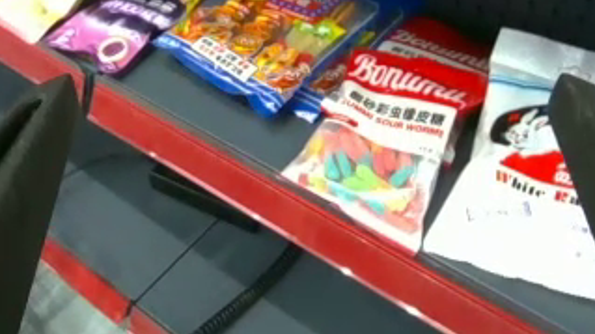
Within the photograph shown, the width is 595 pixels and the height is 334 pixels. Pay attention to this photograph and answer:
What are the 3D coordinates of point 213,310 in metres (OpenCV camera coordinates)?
(-0.122, 0.208, 0.909)

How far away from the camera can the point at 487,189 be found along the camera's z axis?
0.486 meters

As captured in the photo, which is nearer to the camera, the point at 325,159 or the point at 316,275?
the point at 325,159

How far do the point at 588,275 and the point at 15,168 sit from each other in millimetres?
445

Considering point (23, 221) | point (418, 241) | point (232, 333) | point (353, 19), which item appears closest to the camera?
point (23, 221)

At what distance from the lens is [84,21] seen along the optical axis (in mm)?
646

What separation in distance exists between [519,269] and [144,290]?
615 millimetres

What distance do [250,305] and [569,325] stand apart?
0.542 meters

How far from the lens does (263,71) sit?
568mm

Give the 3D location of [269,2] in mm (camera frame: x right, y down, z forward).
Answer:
(-29, -172, 635)

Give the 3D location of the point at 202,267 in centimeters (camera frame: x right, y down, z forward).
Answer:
(-14.5, 15.4, 95.0)

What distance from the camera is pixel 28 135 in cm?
10.1

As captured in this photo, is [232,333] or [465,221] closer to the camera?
[465,221]

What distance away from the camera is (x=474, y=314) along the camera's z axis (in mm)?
465

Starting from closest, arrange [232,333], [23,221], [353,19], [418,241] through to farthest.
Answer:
[23,221]
[418,241]
[353,19]
[232,333]

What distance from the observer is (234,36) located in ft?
1.969

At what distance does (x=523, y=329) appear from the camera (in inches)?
17.79

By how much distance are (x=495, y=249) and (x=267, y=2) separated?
335mm

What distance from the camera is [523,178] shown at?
1.594 ft

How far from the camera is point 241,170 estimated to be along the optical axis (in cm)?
53.9

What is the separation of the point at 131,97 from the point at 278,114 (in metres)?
0.147

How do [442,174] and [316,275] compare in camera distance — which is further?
[316,275]

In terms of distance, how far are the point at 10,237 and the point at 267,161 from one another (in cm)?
44.7
